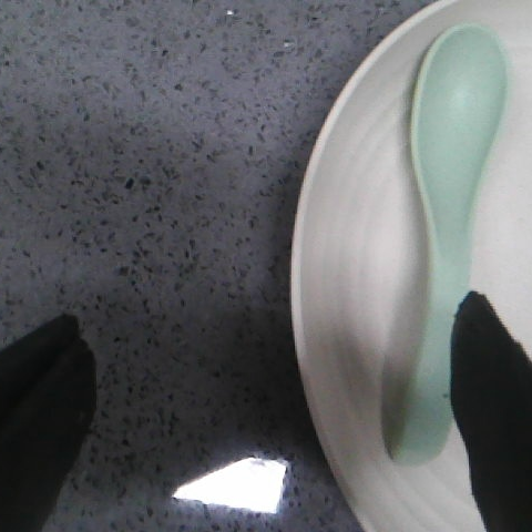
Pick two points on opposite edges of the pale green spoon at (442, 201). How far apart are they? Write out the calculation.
Actual size ≈ 14.9 cm
Edges: (398, 460), (472, 25)
Size in pixels = √((472 − 398)² + (460 − 25)²) = 441 px
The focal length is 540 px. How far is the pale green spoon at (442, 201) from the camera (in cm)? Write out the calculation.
Depth = focal length × actual size ÷ size in pixels = 540 × 14.9 ÷ 441 = 18.2 cm
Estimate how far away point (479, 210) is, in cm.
20.5
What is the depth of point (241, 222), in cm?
18.8
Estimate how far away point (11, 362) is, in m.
0.082
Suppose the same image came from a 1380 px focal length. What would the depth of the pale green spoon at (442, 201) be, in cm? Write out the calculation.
Depth = focal length × actual size ÷ size in pixels = 1380 × 14.9 ÷ 441 = 46.6 cm
